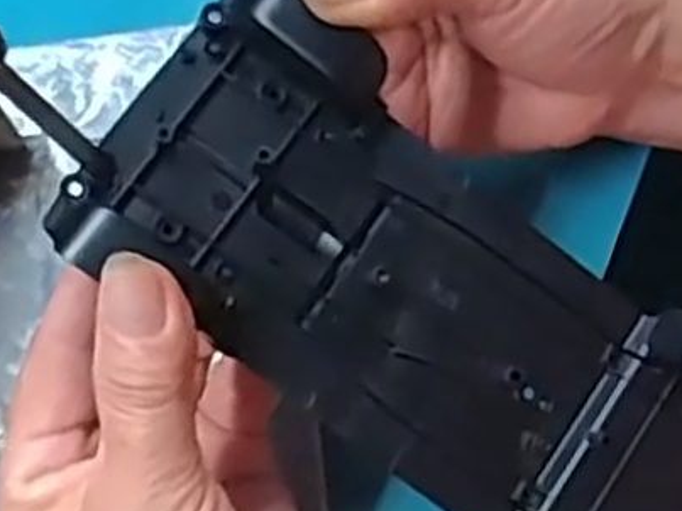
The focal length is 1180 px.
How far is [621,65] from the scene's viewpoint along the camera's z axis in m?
0.318

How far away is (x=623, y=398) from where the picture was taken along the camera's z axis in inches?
11.21

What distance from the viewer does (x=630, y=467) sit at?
0.281 m

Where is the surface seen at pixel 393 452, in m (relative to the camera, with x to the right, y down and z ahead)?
(0.012, 0.046, 0.274)

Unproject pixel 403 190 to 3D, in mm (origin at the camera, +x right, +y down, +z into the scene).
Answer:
(15, -16, 282)

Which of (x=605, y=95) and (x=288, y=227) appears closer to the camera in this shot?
(x=288, y=227)

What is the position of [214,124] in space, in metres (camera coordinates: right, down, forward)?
(-0.029, -0.030, 0.275)

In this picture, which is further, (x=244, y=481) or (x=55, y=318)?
(x=244, y=481)

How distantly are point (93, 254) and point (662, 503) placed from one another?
0.145 m

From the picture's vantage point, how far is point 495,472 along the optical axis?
10.93 inches

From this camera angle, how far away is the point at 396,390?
0.904 feet

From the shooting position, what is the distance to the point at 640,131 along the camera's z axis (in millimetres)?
350

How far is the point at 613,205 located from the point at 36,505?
0.187 meters

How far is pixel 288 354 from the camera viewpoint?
27.1cm

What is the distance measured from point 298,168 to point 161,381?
6.3cm

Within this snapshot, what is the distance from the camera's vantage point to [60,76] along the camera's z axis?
385 mm

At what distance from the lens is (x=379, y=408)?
274 mm

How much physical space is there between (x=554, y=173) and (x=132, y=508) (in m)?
0.167

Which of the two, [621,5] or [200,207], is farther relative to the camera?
[621,5]

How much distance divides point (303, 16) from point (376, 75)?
2.2cm

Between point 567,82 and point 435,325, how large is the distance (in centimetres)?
8.2
